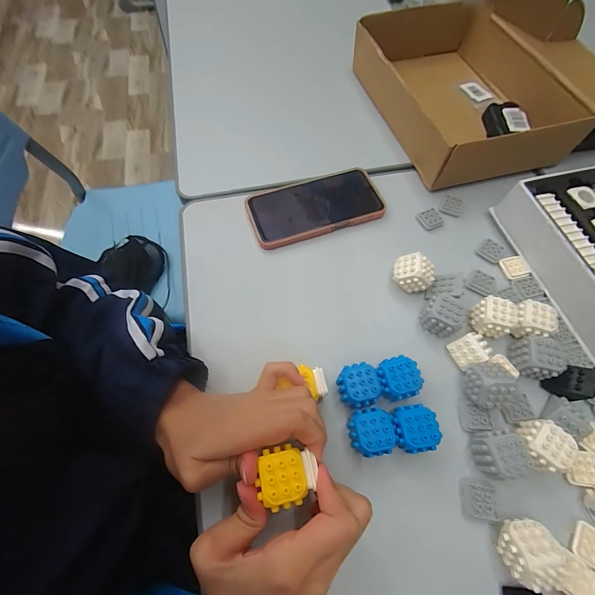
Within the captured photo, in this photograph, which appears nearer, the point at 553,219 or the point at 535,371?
the point at 535,371

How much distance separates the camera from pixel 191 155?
1.288m

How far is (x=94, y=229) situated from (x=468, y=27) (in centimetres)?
87.9

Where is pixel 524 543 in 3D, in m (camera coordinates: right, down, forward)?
(0.166, 0.181, 0.222)

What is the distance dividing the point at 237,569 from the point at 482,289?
33.8 centimetres

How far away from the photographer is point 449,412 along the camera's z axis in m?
0.293

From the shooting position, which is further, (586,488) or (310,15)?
(310,15)

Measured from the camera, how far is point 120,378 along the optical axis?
0.255 meters

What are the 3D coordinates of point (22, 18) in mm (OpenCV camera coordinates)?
(-1472, -1492, 1623)

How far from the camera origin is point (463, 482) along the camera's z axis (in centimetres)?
26.1

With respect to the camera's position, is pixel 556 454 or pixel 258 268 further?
pixel 258 268

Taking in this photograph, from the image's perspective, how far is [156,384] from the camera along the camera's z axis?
0.250 m

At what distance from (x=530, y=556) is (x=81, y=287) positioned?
455 mm

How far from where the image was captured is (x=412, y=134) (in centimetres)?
42.7

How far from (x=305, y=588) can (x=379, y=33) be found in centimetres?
72.8

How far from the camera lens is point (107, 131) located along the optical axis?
1370 mm

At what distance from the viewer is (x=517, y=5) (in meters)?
0.514

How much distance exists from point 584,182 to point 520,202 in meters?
0.085

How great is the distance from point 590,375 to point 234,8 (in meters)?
1.125

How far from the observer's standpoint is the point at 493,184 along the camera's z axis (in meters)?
0.419

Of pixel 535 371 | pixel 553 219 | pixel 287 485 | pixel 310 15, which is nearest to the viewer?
pixel 287 485

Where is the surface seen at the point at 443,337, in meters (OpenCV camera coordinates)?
(0.154, 0.042, 0.320)

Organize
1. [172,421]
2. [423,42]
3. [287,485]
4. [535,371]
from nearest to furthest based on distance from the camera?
[287,485]
[172,421]
[535,371]
[423,42]
